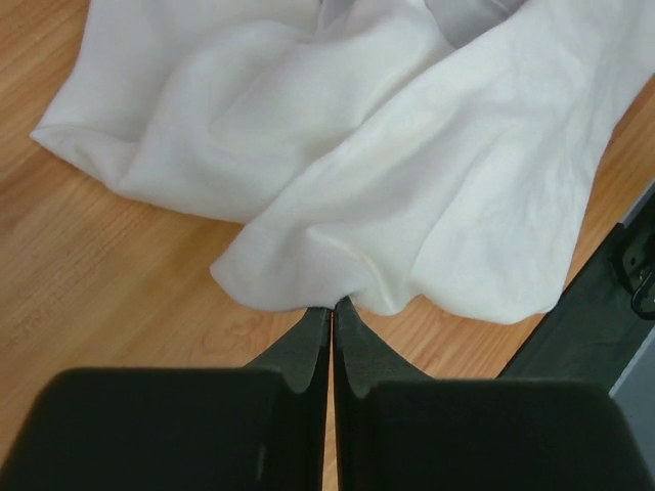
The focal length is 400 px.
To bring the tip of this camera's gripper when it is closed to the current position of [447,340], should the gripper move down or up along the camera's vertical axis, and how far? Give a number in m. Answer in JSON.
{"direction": "down", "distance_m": 0.037}

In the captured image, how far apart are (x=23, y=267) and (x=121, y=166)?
0.056 meters

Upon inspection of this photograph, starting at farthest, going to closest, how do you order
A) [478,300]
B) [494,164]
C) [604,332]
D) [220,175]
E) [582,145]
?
[604,332] → [582,145] → [478,300] → [494,164] → [220,175]

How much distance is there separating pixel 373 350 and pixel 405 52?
4.31 inches

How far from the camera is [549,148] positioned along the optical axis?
190mm

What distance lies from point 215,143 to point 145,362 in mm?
101

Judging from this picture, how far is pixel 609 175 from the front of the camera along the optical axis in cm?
29.1

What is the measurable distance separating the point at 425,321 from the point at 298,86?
156mm

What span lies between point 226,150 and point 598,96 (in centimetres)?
20.5

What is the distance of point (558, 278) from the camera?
219 millimetres

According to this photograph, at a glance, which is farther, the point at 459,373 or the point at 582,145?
the point at 459,373

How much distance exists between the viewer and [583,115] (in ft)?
0.672

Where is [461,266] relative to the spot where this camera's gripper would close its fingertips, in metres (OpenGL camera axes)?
(0.057, 0.012, -0.028)

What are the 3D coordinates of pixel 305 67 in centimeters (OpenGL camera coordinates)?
(-1.0, 6.2, -13.6)

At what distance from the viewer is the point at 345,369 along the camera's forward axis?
0.257 feet

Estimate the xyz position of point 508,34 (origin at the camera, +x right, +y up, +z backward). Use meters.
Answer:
(0.068, 0.084, -0.155)

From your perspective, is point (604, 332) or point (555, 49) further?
point (604, 332)

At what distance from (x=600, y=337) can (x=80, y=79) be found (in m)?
0.374

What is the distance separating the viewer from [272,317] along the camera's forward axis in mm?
193

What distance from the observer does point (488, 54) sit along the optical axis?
0.152 meters

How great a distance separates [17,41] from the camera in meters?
0.134

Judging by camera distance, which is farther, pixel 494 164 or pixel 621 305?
pixel 621 305

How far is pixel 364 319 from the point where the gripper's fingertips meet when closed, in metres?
0.072

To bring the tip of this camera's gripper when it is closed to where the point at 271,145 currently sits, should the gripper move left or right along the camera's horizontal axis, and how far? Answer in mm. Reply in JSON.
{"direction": "left", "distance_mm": 21}

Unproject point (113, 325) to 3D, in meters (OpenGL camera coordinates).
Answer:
(-0.091, -0.032, -0.162)

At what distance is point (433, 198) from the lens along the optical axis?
145 millimetres

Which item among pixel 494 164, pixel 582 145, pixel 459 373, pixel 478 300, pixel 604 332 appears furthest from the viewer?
pixel 604 332
